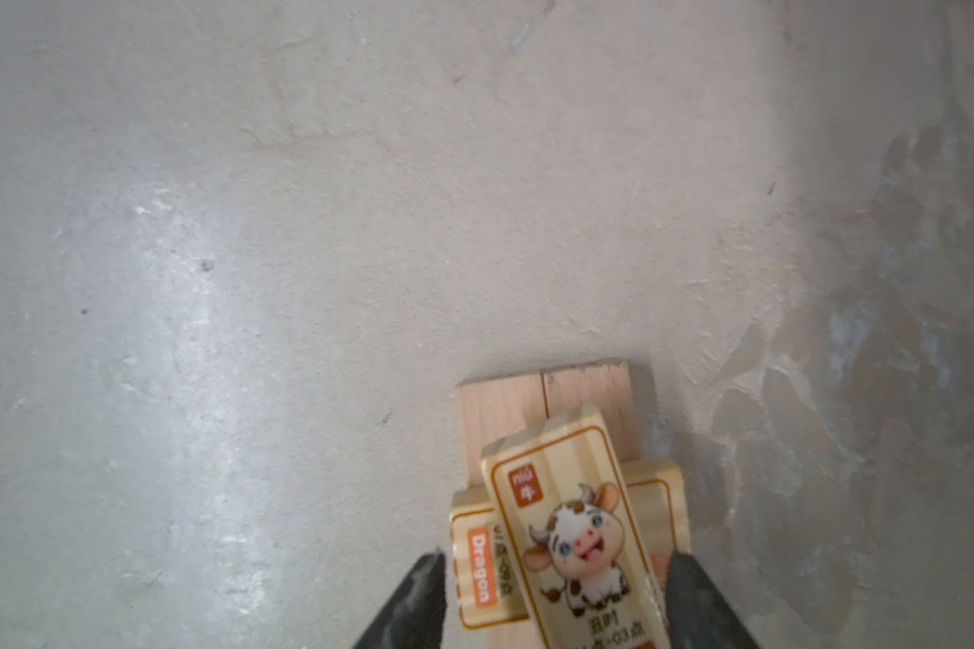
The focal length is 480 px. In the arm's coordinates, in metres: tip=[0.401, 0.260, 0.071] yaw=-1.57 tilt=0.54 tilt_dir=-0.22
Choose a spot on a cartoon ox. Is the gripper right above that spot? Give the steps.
Cartoon ox: pixel (580, 541)
Where the gripper would land: (545, 569)
Error right in the image ≈ 0.008 m
Error up in the image ≈ 0.005 m
Image right, in the arm's axes = (cos(yaw), sin(yaw)) = (cos(-1.57), sin(-1.57)) = (0.001, -1.000)
Image up, in the arm's axes = (-sin(yaw), cos(yaw)) = (1.000, 0.001)
Move = error right × image right + error up × image up = 0.008 × (0.001, -1.000) + 0.005 × (1.000, 0.001) = (0.005, -0.008) m
New position = tip + move = (0.401, 0.260) + (0.005, -0.008) = (0.406, 0.252) m
Length of the move = √(0.005² + (-0.008)²) = 0.009 m
Lined up (within 0.02 m)? 0.009 < 0.02, so yes
